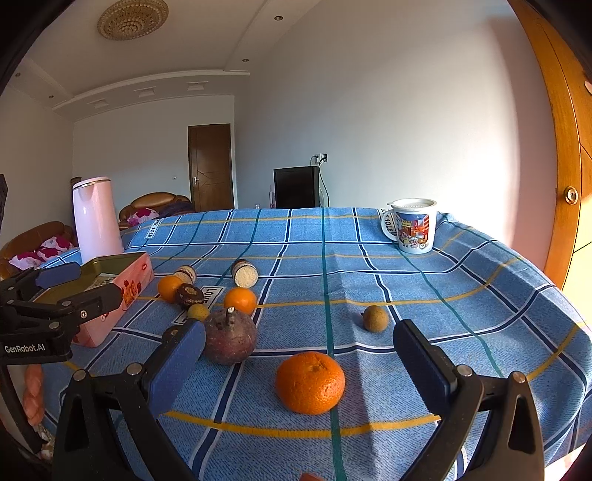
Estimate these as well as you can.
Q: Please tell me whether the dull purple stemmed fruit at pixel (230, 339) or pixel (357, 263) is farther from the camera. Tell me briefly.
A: Pixel (357, 263).
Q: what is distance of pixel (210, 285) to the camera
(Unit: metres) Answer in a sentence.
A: That's 0.316 metres.
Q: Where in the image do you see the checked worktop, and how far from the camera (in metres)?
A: (463, 273), 0.288 metres
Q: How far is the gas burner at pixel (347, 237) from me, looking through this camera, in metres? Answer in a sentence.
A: I can't answer that: there isn't a gas burner in the photo.
